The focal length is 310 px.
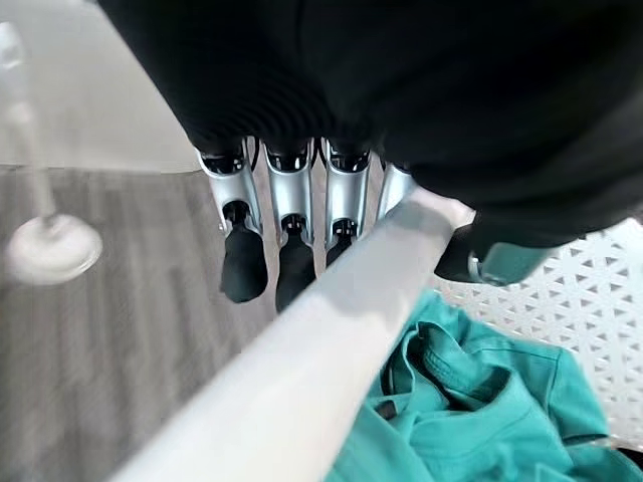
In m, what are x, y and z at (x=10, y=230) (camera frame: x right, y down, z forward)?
(-0.575, -0.052, 0.566)

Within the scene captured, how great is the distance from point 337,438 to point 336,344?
18 mm

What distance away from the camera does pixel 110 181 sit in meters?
0.689

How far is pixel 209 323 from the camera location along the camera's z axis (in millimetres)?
657

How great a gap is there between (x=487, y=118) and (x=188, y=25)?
0.169ft

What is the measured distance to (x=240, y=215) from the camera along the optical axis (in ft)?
0.410

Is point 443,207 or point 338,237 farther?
point 338,237

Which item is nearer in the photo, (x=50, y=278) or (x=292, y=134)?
(x=292, y=134)

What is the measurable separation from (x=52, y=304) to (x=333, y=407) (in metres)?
0.676

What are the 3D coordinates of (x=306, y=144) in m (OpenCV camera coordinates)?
(-0.008, -0.041, 0.113)

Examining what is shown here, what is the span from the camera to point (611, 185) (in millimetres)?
53

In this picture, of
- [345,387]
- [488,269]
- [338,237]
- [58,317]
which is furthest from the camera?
[58,317]

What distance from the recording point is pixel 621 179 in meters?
0.052

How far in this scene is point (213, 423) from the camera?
53 mm

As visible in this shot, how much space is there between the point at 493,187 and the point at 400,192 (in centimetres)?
5.2

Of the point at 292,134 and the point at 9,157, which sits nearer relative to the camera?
the point at 292,134

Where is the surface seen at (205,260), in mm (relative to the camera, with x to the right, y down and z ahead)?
(-278, 3, 713)

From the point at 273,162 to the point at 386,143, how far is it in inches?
2.96

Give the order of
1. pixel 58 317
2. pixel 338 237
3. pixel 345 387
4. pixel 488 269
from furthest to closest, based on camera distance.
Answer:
pixel 58 317 > pixel 338 237 > pixel 488 269 > pixel 345 387

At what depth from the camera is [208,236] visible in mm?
743

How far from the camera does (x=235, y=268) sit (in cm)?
11.7

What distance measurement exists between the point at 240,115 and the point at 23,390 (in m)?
0.643

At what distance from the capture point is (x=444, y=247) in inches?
3.99
